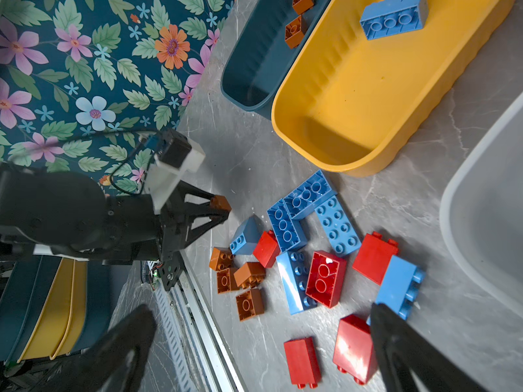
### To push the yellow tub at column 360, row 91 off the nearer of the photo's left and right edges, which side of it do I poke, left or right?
Left

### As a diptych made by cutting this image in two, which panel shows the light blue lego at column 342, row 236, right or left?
Right

